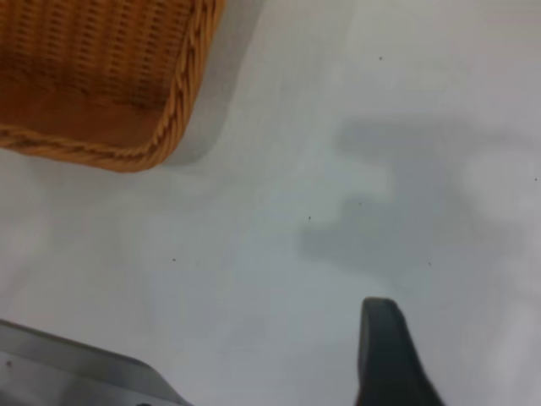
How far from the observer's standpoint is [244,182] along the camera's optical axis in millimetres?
383

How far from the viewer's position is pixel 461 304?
379 mm

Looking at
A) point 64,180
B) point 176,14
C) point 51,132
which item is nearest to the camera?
point 51,132

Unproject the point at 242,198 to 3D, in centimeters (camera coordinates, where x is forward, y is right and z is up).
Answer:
(38.4, -1.8, 0.7)

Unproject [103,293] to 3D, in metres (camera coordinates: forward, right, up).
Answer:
(0.401, -0.126, -0.067)

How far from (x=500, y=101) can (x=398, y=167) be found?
82 millimetres

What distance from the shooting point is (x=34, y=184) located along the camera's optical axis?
0.40 metres

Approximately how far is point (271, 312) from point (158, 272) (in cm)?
9.2

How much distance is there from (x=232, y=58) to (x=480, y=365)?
29.0cm

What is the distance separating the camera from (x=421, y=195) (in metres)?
0.37

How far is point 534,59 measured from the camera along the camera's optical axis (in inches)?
14.01

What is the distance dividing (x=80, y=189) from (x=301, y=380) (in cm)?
22.3

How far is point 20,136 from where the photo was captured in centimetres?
29.8

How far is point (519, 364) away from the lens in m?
0.38

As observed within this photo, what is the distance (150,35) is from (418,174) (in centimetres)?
21.4

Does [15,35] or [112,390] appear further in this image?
[112,390]

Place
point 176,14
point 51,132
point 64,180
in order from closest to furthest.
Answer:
point 51,132 < point 176,14 < point 64,180

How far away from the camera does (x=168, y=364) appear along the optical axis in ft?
1.32

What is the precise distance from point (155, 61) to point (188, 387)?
0.25 metres

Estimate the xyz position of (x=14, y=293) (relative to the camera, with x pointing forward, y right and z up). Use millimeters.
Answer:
(407, -197, -67)

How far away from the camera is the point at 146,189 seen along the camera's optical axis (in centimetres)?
38.9

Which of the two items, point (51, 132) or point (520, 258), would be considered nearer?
point (51, 132)

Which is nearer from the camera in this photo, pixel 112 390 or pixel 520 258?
pixel 520 258
